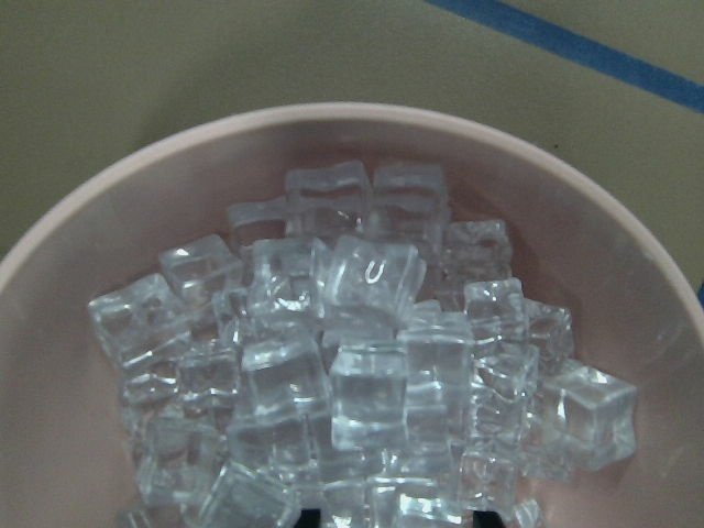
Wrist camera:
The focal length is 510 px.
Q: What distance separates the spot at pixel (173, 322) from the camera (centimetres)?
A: 16.7 centimetres
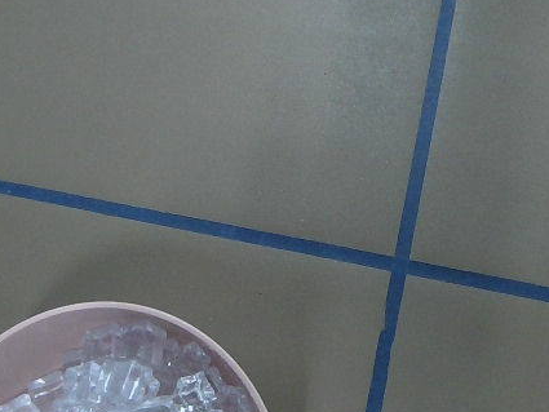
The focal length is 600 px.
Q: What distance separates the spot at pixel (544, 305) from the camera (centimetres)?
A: 39.5 centimetres
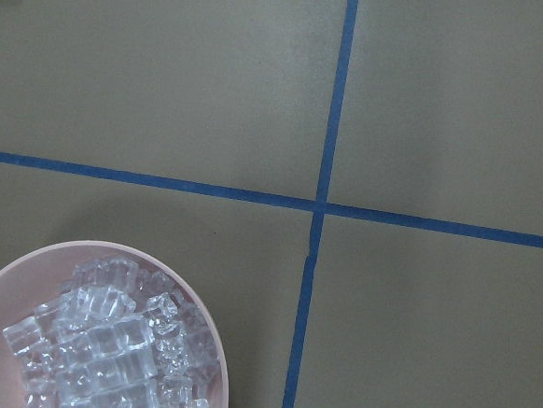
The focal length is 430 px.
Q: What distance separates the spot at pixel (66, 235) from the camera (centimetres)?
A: 40.0 centimetres
